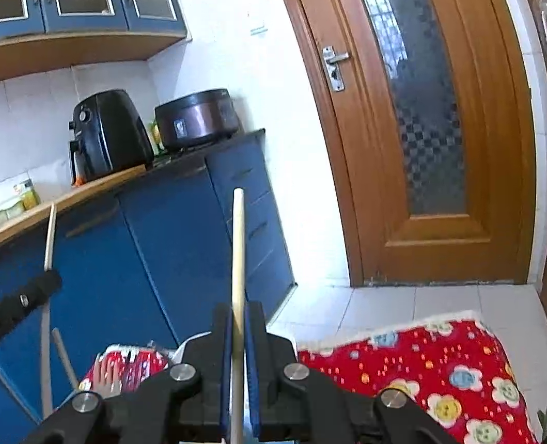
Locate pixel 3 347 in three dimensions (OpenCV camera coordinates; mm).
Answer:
(-520, 247, 415)

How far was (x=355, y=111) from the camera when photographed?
115.1 cm

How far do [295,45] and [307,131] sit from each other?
14.36 inches

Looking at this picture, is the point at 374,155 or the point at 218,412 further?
the point at 374,155

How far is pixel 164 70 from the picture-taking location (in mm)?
1396

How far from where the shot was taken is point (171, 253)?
0.868 m

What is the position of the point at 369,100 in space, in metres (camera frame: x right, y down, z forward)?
(0.374, -0.459, 1.113)

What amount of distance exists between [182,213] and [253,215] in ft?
1.327

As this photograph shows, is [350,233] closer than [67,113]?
No

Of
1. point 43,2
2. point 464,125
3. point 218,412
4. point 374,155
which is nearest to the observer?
point 218,412

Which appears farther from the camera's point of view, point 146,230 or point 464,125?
point 464,125

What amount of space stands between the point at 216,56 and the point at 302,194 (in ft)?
2.416

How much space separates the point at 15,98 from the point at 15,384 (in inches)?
39.09

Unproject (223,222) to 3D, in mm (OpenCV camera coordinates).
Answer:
(-172, 3, 1096)

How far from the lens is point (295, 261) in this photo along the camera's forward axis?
1555 millimetres

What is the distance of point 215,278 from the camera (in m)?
1.040

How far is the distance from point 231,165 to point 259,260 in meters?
0.402

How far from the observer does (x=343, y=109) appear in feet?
3.818

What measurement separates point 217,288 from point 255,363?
99.2 cm

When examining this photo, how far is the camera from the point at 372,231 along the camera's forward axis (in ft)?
4.337

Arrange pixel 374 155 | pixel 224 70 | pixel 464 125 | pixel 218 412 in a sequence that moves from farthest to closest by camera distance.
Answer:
1. pixel 224 70
2. pixel 374 155
3. pixel 464 125
4. pixel 218 412

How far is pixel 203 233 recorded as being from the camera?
99.7cm

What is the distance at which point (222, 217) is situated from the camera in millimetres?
1090
